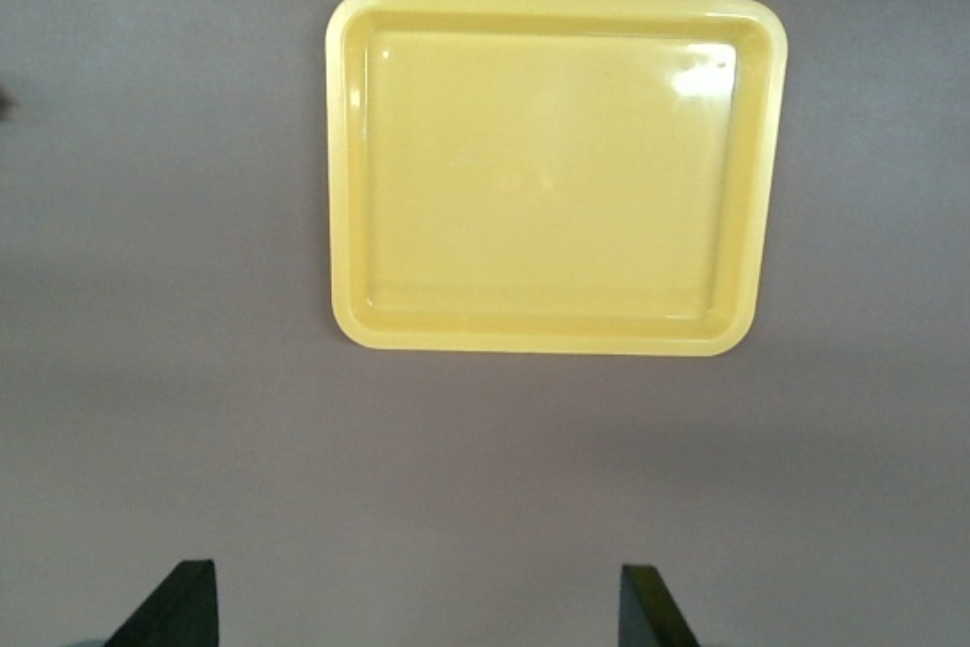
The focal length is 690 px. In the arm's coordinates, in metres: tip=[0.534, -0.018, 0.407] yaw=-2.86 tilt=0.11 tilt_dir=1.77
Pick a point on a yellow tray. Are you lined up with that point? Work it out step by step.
Yellow tray: at (550, 160)
Spot straight below the gripper: (457, 291)
Gap right in the image ≈ 0.075 m
Gap up in the image ≈ 0.103 m
Image right, in the arm's axes = (cos(yaw), sin(yaw)) = (cos(-2.86), sin(-2.86)) = (-0.961, -0.278)
Image up, in the arm's axes = (-sin(yaw), cos(yaw)) = (0.278, -0.961)
Move = gap right · image right + gap up · image up = 0.075 · (-0.961, -0.278) + 0.103 · (0.278, -0.961) = (-0.043, -0.120) m
Goal = tip + move = (0.534, -0.018) + (-0.043, -0.120) = (0.491, -0.138) m
Length of the move = √((-0.043)² + (-0.120)²) = 0.127 m
Lined up (within 0.02 m)? 0.127 ≥ 0.02, so no
